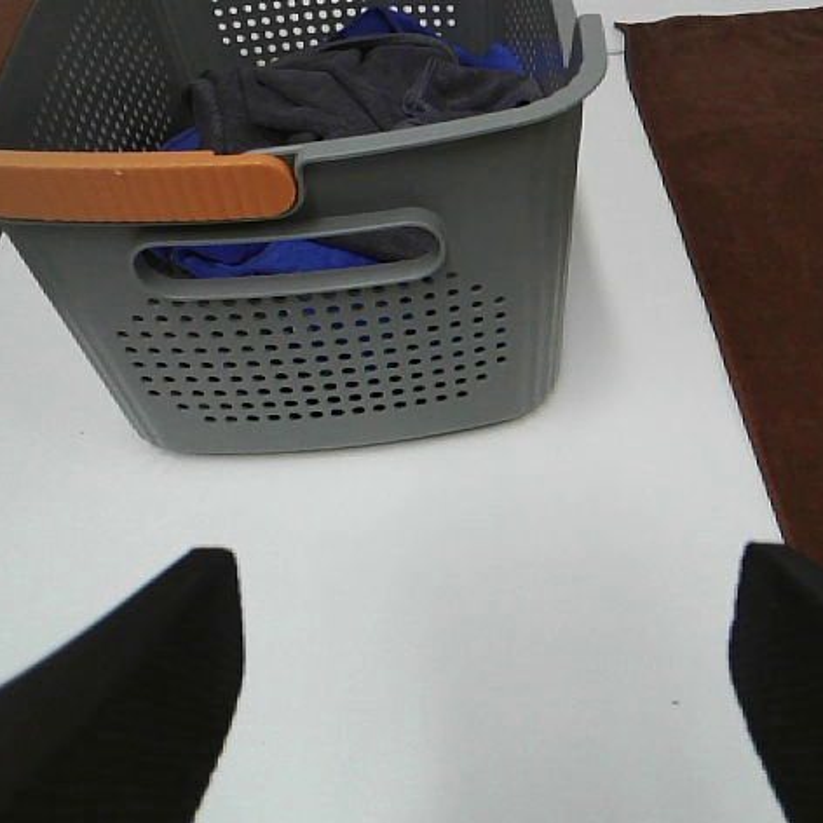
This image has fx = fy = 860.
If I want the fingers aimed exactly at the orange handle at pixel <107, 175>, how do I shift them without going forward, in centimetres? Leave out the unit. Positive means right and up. [-12.9, 3.2]
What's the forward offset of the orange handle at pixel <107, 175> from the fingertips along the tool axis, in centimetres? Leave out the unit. 20.8
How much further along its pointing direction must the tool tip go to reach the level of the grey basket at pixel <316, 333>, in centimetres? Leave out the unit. 25.9
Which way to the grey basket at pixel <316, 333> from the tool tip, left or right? left
